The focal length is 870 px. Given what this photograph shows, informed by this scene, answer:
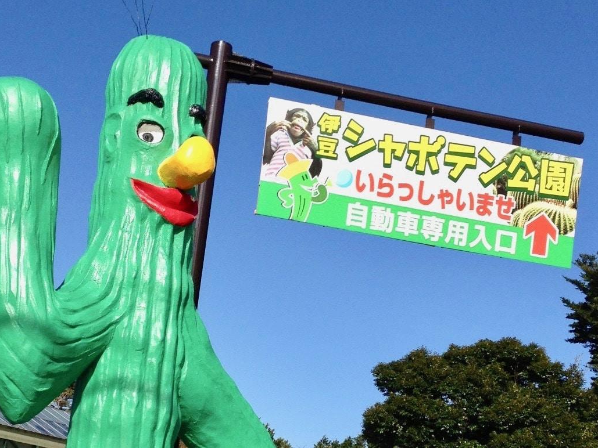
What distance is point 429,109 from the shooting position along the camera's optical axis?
612cm

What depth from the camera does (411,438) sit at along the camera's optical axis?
73.2 ft

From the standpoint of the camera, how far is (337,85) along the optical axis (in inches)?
237

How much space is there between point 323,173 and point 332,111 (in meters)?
0.44

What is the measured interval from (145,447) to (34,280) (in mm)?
848

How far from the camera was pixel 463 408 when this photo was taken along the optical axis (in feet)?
73.8

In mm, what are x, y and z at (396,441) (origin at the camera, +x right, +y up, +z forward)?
(2541, -5673, 22842)

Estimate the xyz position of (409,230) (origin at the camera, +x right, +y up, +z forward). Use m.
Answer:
(0.77, -0.04, 6.12)

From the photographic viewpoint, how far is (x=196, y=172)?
12.7ft

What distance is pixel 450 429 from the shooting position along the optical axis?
21965 mm

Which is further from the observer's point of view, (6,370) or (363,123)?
(363,123)

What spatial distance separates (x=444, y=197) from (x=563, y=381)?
1885cm

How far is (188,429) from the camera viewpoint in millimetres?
4031

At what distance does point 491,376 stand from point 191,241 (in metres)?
20.3

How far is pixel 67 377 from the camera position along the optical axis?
3666 millimetres

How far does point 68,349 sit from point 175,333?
51 cm

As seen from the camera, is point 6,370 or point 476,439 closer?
point 6,370

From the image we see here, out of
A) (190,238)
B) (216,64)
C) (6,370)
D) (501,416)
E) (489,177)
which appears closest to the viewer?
(6,370)

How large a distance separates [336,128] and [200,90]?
2023mm

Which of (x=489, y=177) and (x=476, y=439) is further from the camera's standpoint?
(x=476, y=439)

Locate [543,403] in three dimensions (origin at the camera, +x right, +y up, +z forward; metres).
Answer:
(6.14, -4.50, 22.13)

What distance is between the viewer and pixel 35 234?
11.9 ft

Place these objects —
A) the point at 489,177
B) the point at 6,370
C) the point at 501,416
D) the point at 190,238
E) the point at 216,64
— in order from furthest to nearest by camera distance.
the point at 501,416
the point at 489,177
the point at 216,64
the point at 190,238
the point at 6,370
